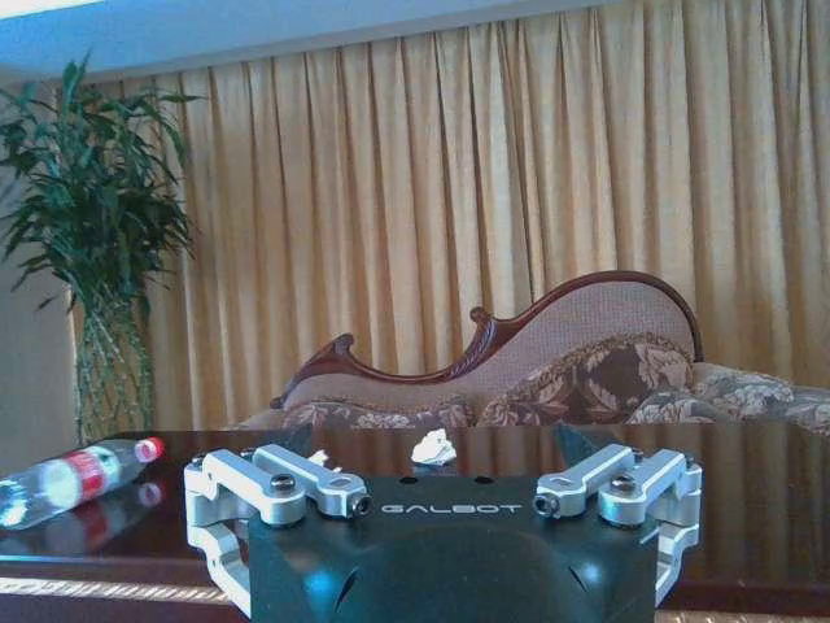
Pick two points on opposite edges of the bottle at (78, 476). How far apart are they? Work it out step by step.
Real span ≈ 6.0 cm
Opposite edges: (68, 453), (88, 499)
Apparent span = √((88 − 68)² + (499 − 453)²) = 50 px
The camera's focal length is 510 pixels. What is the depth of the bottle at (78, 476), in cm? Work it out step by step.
Distance = focal length × real span / apparent span = 510 × 6.0 / 50 = 61.2 cm
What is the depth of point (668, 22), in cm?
235.0
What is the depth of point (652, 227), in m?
2.411
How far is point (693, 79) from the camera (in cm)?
234.3
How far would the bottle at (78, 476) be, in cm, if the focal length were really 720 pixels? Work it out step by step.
Distance = focal length × real span / apparent span = 720 × 6.0 / 50 = 86.4 cm
